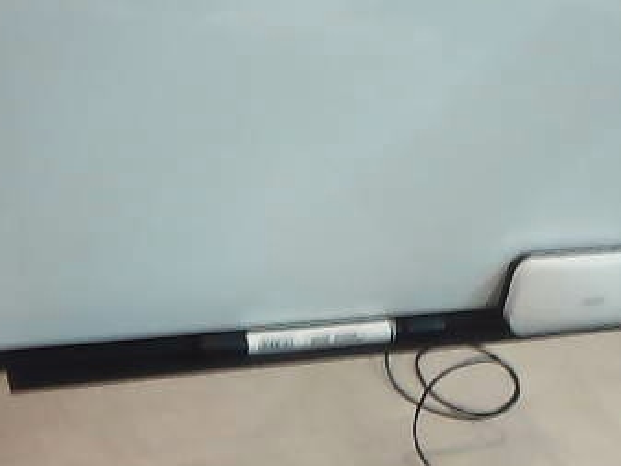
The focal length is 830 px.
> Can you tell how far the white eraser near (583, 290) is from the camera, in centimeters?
61.3
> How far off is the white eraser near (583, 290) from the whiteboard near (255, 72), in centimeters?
30.2
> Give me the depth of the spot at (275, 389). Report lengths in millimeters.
1612
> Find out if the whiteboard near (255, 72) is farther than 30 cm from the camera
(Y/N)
Y
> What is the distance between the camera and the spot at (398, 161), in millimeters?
535
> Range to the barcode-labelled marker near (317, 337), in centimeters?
56.6
